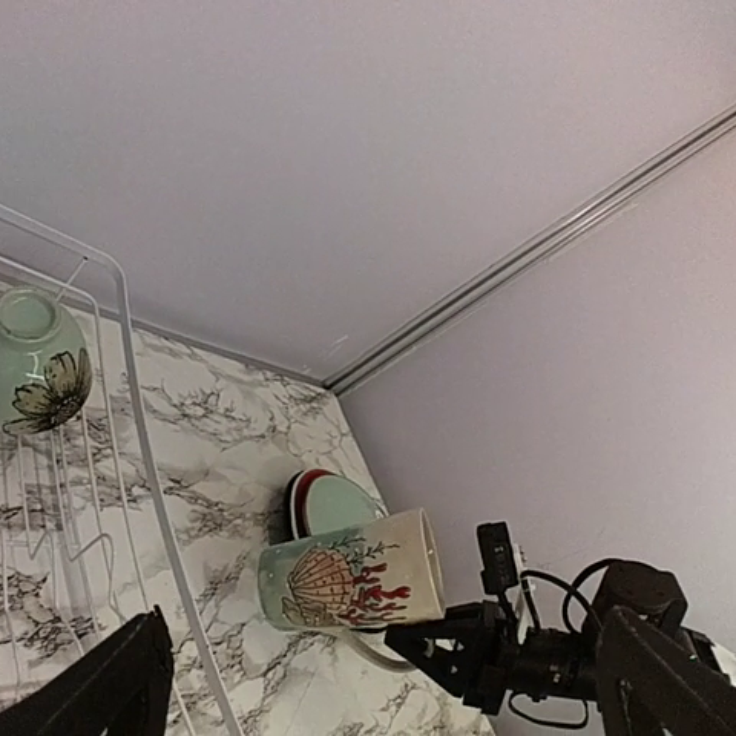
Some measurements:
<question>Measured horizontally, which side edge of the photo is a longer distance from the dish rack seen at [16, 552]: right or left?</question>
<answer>right</answer>
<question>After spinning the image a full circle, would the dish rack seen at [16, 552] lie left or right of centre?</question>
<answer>left</answer>
